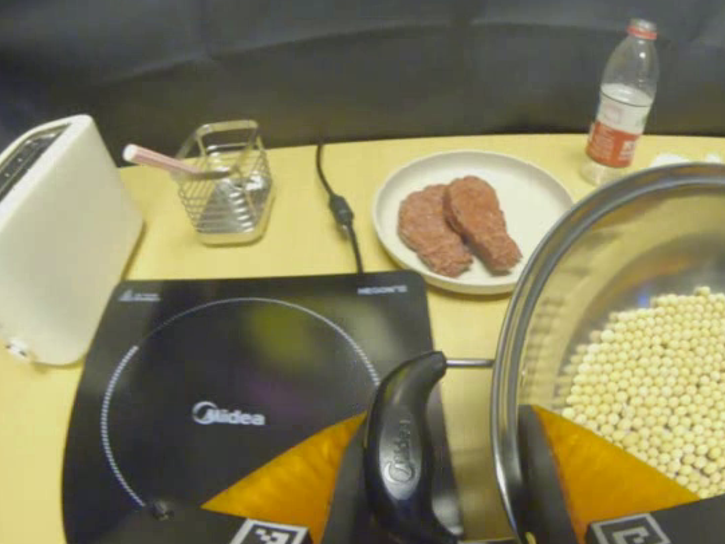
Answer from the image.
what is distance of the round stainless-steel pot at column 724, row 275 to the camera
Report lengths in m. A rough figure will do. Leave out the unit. 0.19
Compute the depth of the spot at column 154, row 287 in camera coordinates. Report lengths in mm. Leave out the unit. 365
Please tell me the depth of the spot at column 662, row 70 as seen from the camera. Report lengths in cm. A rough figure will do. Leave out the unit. 41
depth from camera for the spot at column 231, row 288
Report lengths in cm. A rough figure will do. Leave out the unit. 35
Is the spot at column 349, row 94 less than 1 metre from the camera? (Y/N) Y.
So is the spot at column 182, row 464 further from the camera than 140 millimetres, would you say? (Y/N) Y.
